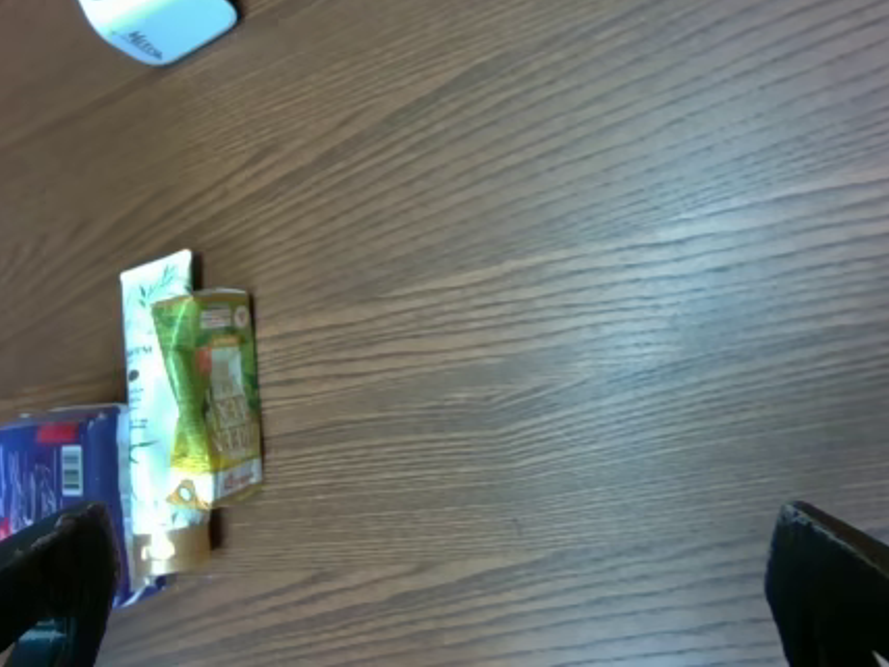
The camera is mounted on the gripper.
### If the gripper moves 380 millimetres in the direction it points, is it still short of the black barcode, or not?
Nope.

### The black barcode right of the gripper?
Nope.

